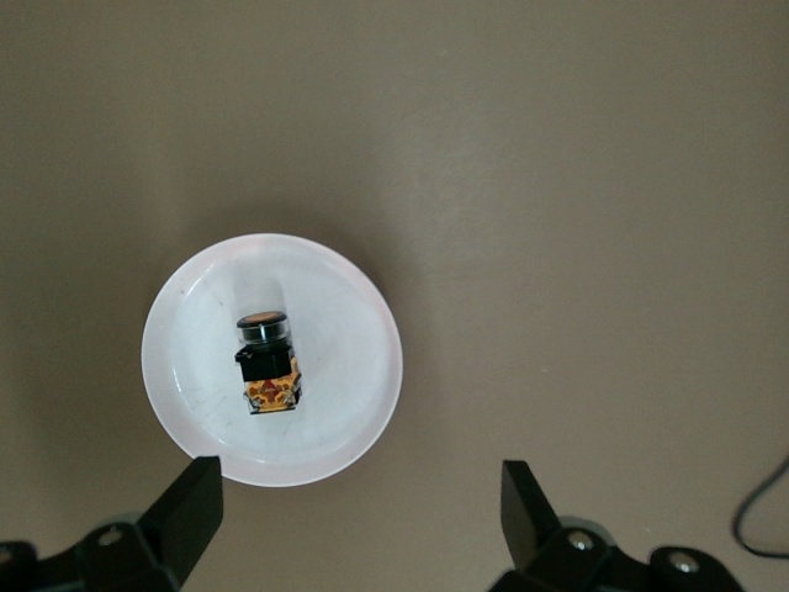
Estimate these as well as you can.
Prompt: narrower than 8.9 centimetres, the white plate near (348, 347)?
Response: No

